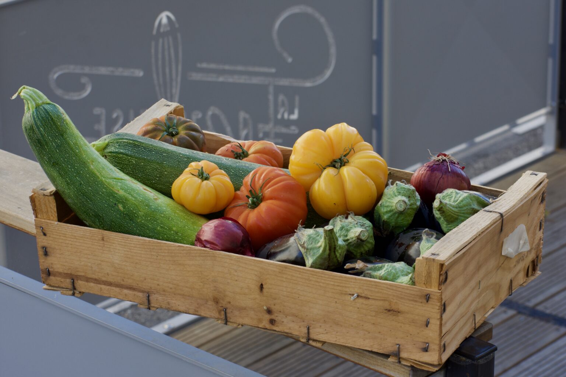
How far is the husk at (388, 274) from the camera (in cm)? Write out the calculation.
Edge pixels: (364, 268), (413, 276)
Physical size ~ 5.3 cm
Size in the image = sqrt((413 - 364)**2 + (276 - 268)**2) = 50 px
Focal length ~ 1930 px
Depth = focal length * physical size / size in the image = 1930 * 5.3 / 50 = 204.6 cm
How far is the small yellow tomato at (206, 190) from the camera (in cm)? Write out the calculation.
Edge pixels: (183, 170), (225, 207)
Physical size ~ 6.3 cm
Size in the image = sqrt((225 - 183)**2 + (207 - 170)**2) = 56 px
Depth = focal length * physical size / size in the image = 1930 * 6.3 / 56 = 217.1 cm
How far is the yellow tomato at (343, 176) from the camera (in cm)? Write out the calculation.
Edge pixels: (311, 129), (366, 213)
Physical size ~ 11.1 cm
Size in the image = sqrt((366 - 311)**2 + (213 - 129)**2) = 100 px
Depth = focal length * physical size / size in the image = 1930 * 11.1 / 100 = 214.2 cm
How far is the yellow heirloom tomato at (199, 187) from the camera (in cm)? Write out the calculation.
Edge pixels: (183, 171), (225, 207)
Physical size ~ 6.3 cm
Size in the image = sqrt((225 - 183)**2 + (207 - 171)**2) = 55 px
Depth = focal length * physical size / size in the image = 1930 * 6.3 / 55 = 221.1 cm
